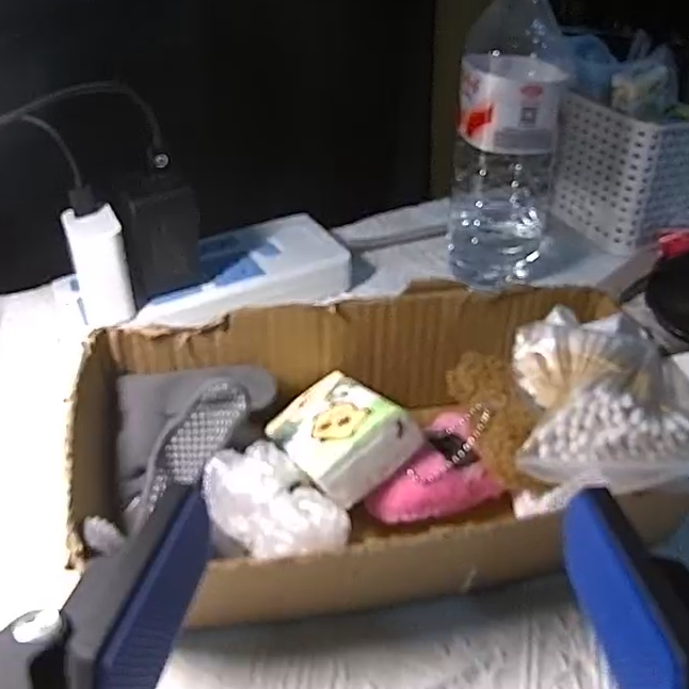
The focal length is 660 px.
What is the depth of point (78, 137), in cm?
71.9
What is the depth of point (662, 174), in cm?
46.4
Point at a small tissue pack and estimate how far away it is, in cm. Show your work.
Location: (348, 433)
Opposite edges: (303, 475), (386, 397)
Apparent span = sqrt((386 - 303)**2 + (475 - 397)**2) = 114 px
Actual span ~ 4.7 cm
Distance from the camera = focal length * actual span / apparent span = 660 * 4.7 / 114 = 27.2 cm
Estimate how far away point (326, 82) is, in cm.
94.8
